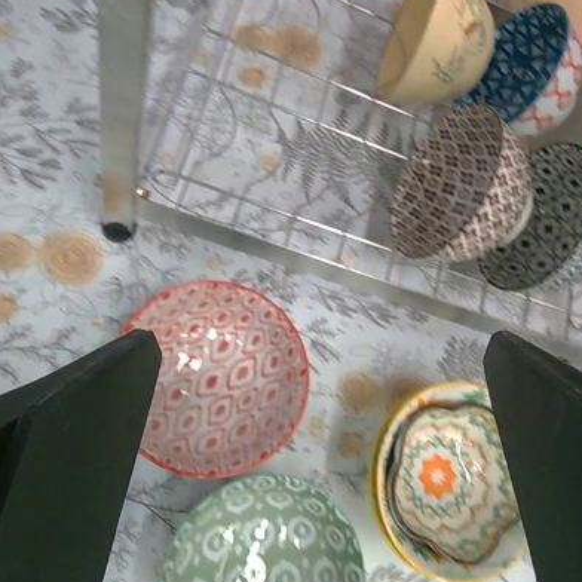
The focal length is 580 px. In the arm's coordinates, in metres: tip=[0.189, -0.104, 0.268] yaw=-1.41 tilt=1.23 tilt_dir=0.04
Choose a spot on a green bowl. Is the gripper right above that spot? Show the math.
Green bowl: pixel (266, 553)
Where the gripper would land: (204, 426)
Gap right in the image ~ 0.037 m
Gap up in the image ~ -0.074 m
Image right, in the arm's axes = (cos(yaw), sin(yaw)) = (cos(-1.41), sin(-1.41)) = (0.160, -0.987)
Image up, in the arm's axes = (-sin(yaw), cos(yaw)) = (0.987, 0.160)
Move = gap right * image right + gap up * image up = 0.037 * (0.160, -0.987) + (-0.074) * (0.987, 0.160) = (-0.067, -0.048) m
Goal = tip + move = (0.189, -0.104) + (-0.067, -0.048) = (0.122, -0.152) m
Length of the move = sqrt((-0.067)**2 + (-0.048)**2) = 0.082 m
Lined up (within 0.02 m)? 0.082 >= 0.02, so no
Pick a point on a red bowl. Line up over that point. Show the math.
Red bowl: pixel (230, 397)
Where the gripper would land: (204, 426)
Gap right in the image ~ 0.016 m
Gap up in the image ~ 0.020 m
Image right, in the arm's axes = (cos(yaw), sin(yaw)) = (cos(-1.41), sin(-1.41)) = (0.160, -0.987)
Image up, in the arm's axes = (-sin(yaw), cos(yaw)) = (0.987, 0.160)
Move = gap right * image right + gap up * image up = 0.016 * (0.160, -0.987) + 0.020 * (0.987, 0.160) = (0.022, -0.013) m
Goal = tip + move = (0.189, -0.104) + (0.022, -0.013) = (0.211, -0.117) m
Length of the move = sqrt(0.022**2 + (-0.013)**2) = 0.026 m
Lined up before moving (within 0.02 m)? 0.026 >= 0.02, so no
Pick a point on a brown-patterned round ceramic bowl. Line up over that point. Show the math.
Brown-patterned round ceramic bowl: pixel (460, 204)
Where the gripper would land: (204, 426)
Gap right in the image ~ 0.141 m
Gap up in the image ~ 0.134 m
Image right, in the arm's axes = (cos(yaw), sin(yaw)) = (cos(-1.41), sin(-1.41)) = (0.160, -0.987)
Image up, in the arm's axes = (-sin(yaw), cos(yaw)) = (0.987, 0.160)
Move = gap right * image right + gap up * image up = 0.141 * (0.160, -0.987) + 0.134 * (0.987, 0.160) = (0.155, -0.118) m
Goal = tip + move = (0.189, -0.104) + (0.155, -0.118) = (0.344, -0.222) m
Length of the move = sqrt(0.155**2 + (-0.118)**2) = 0.195 m
Lined up before moving (within 0.02 m)? 0.195 >= 0.02, so no
